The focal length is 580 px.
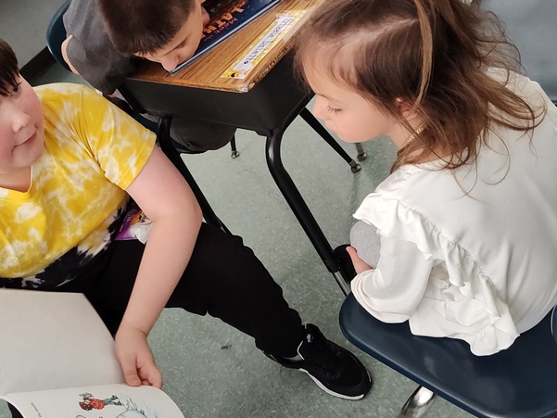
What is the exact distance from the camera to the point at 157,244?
1.04 metres

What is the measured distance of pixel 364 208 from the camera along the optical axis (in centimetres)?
74

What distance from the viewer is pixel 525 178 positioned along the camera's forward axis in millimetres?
727

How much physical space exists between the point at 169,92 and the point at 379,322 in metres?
0.64

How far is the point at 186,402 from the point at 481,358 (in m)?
0.89

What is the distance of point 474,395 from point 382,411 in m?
0.55

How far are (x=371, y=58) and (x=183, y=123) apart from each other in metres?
0.79

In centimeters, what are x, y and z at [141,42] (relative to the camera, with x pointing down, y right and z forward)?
(-32, -26, 109)

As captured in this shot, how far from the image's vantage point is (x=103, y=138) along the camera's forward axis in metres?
1.01

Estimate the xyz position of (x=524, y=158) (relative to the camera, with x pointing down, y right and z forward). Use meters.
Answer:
(-0.06, 0.29, 0.73)

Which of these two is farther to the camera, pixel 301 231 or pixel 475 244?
pixel 301 231

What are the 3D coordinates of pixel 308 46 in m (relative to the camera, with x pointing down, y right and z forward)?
(-0.21, 0.04, 0.75)

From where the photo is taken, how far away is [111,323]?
1.21 meters

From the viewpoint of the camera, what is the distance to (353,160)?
6.18 feet

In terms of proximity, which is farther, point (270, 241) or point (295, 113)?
point (270, 241)

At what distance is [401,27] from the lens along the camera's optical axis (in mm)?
672

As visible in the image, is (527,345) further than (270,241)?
No

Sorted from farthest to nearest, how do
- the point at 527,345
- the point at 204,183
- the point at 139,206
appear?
the point at 204,183 → the point at 139,206 → the point at 527,345

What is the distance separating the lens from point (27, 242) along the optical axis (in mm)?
994

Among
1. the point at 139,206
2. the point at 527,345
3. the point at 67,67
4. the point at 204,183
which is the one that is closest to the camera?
the point at 527,345

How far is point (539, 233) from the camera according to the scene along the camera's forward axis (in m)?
0.75

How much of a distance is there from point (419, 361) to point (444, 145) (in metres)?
0.33

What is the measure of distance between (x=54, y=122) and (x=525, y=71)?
84cm
